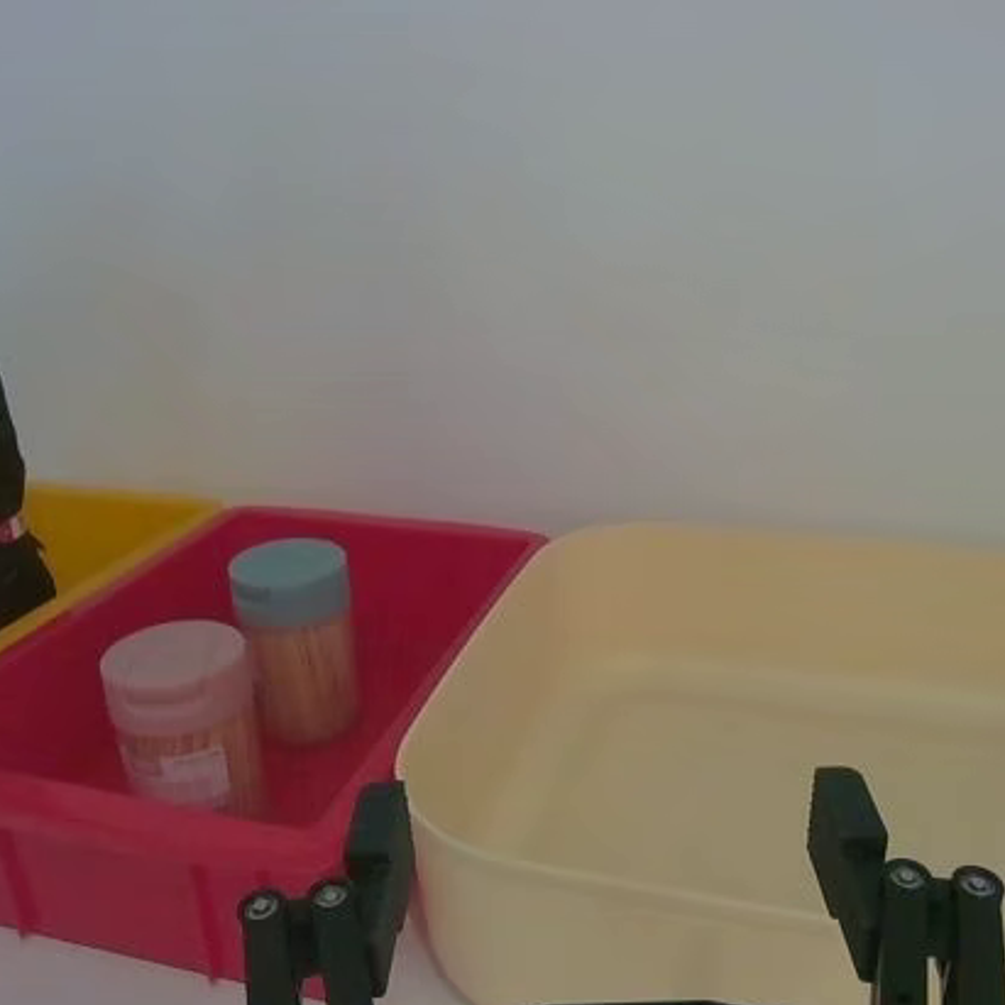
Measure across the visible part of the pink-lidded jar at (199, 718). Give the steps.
Real size: about 4.6 cm
Edges: (116, 727), (254, 713)
Apparent size = sqrt((254 - 116)^2 + (727 - 713)^2) = 139 px
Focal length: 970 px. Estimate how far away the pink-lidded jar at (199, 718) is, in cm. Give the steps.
Depth = focal length * real size / apparent size = 970 * 4.6 / 139 = 32.1 cm
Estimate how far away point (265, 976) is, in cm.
13.2
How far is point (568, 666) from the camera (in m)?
0.470
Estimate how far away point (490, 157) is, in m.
0.469
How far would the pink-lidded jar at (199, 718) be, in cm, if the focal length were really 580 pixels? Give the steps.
Depth = focal length * real size / apparent size = 580 * 4.6 / 139 = 19.2 cm
